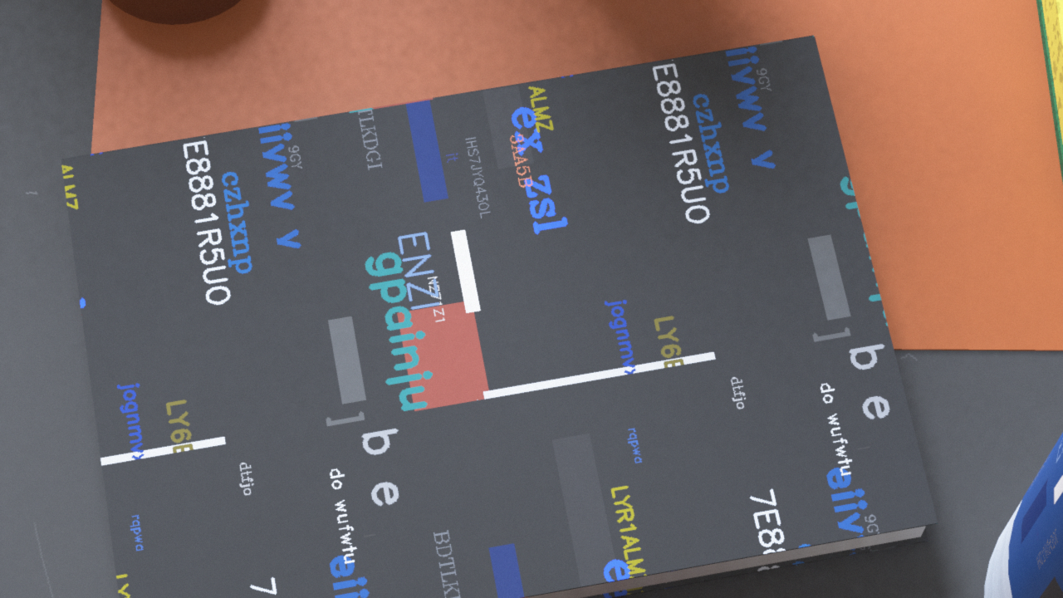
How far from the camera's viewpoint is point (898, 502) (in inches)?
29.39

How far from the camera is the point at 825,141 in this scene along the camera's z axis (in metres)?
0.788

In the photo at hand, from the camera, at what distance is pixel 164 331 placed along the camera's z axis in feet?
2.506

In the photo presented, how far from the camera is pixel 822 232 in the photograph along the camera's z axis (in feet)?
2.549

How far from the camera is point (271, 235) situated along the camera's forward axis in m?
0.775

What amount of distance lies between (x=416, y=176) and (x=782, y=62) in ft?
0.384

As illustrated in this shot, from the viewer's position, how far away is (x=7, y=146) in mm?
807

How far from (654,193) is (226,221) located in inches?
5.01

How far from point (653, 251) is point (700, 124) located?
4.4 cm

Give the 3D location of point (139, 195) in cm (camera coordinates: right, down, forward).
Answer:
(-11.6, -3.1, 78.0)

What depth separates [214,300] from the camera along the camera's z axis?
768 millimetres

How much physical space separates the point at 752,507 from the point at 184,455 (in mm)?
162

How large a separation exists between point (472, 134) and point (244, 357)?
0.318ft

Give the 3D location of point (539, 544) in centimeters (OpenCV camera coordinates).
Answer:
(0.2, 6.9, 74.1)

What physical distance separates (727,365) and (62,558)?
0.657 ft

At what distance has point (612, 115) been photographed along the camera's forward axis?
0.790 meters

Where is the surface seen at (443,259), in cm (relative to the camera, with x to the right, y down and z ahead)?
(-2.6, -1.2, 77.3)

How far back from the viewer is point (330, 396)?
2.483 ft
